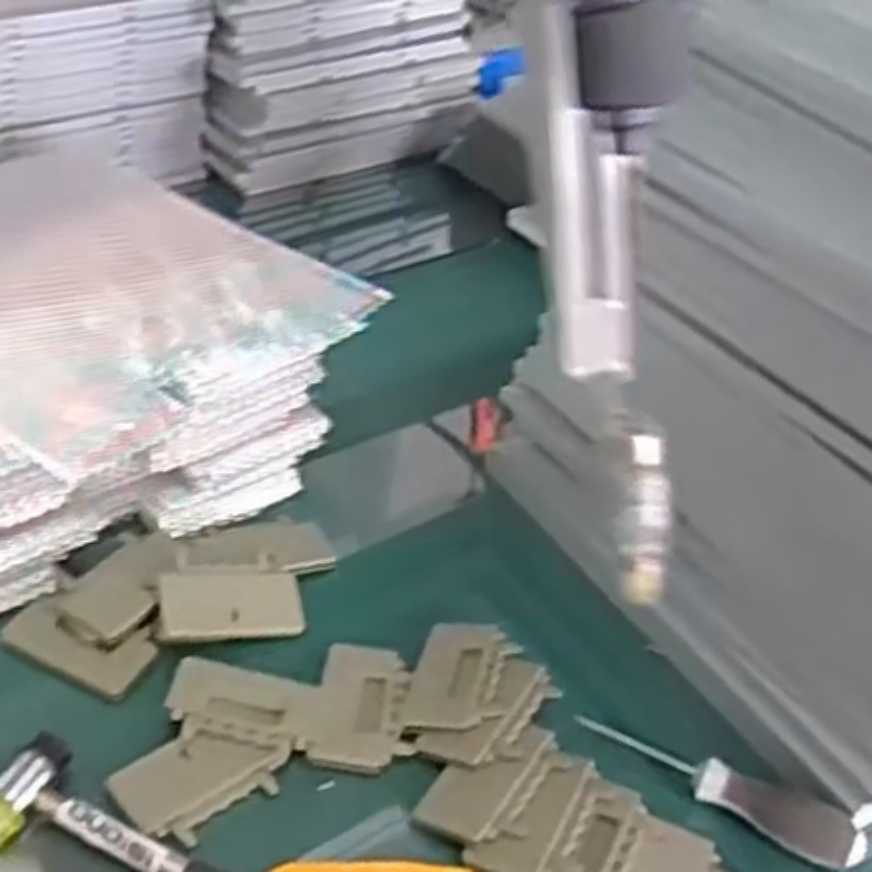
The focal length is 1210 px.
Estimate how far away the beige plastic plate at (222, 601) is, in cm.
73.1
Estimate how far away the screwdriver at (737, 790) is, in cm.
65.6
